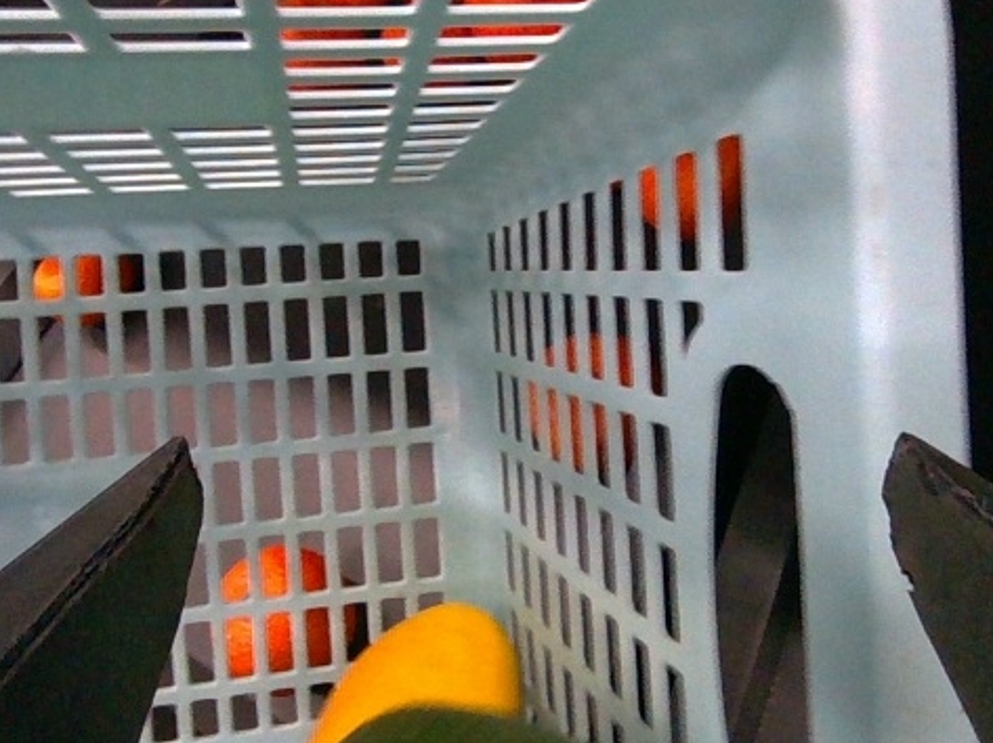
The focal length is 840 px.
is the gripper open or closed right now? it's open
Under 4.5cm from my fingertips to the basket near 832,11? No.
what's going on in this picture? a gripper is reaching over a pale blue-green plastic basket with a yellow object inside, and some orange things can be seen through its slots.
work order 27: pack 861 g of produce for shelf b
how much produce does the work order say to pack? 861 g
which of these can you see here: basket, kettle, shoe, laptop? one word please basket
